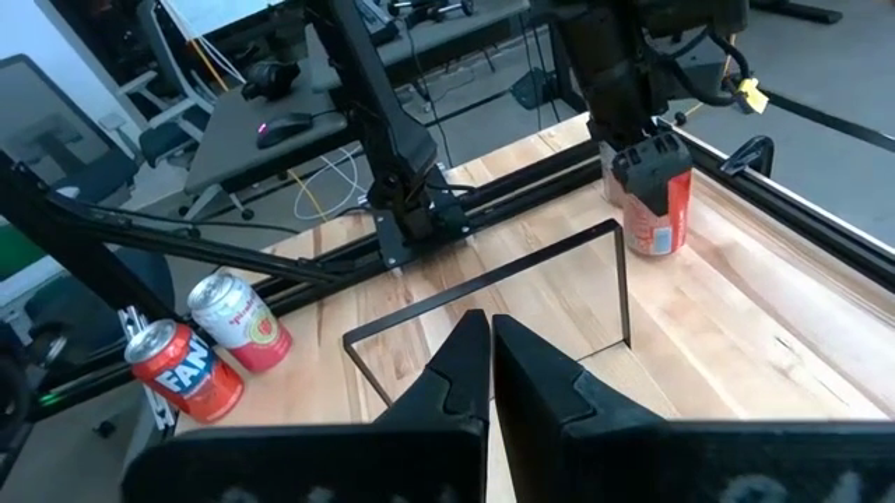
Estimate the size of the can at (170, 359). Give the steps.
Actual size ≈ 12.7 cm
Edge pixels: (141, 331), (225, 412)
Size in pixels = √((225 - 141)² + (412 - 331)²) = 117 px
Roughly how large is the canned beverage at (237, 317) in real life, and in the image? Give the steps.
Actual size ≈ 13.0 cm
Edge pixels: (200, 283), (282, 359)
Size in pixels = √((282 - 200)² + (359 - 283)²) = 112 px
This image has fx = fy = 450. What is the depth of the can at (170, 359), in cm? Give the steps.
Depth = focal length · actual size / size in pixels = 450 · 12.7 / 117 = 48.8 cm
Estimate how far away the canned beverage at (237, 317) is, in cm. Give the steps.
Depth = focal length · actual size / size in pixels = 450 · 13.0 / 112 = 52.2 cm
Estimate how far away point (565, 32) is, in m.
0.352
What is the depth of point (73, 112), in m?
2.504
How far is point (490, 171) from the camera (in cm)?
73.4
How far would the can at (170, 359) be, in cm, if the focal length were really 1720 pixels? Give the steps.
Depth = focal length · actual size / size in pixels = 1720 · 12.7 / 117 = 186.7 cm
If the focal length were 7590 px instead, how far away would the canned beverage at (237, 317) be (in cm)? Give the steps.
Depth = focal length · actual size / size in pixels = 7590 · 13.0 / 112 = 881.0 cm
